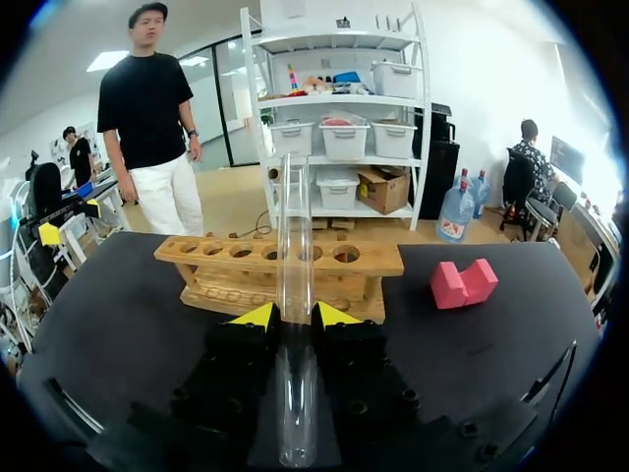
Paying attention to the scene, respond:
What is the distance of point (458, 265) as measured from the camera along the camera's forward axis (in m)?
0.239

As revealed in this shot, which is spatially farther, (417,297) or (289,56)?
(289,56)

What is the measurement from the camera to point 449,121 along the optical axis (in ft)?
4.366

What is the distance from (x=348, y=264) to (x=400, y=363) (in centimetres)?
11.6

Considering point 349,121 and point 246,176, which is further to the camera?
point 246,176

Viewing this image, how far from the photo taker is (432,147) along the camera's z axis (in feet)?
4.106

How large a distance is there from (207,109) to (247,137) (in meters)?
0.909

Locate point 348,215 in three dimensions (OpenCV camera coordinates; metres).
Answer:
(0.344, -0.100, 1.527)

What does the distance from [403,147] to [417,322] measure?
1.280 meters

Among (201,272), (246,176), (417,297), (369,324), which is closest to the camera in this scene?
(369,324)

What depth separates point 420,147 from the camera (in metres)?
1.262

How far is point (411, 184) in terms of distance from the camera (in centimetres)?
149.8

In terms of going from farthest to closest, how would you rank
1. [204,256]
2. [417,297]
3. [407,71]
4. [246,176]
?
[246,176] → [407,71] → [417,297] → [204,256]

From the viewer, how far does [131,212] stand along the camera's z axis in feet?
7.897

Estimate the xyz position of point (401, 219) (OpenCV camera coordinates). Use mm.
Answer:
(848, -81, 1638)

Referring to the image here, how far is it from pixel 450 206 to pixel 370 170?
0.678m

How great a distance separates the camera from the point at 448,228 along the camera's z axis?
1300 mm

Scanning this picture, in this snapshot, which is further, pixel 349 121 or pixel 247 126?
pixel 247 126

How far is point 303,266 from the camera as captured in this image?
0.407ft

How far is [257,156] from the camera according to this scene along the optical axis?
3.248 metres

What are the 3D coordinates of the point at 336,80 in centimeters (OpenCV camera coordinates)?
(25.5, -110.9, 124.1)

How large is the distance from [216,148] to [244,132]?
0.658m

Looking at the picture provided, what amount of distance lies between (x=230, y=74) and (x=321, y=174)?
2.510m
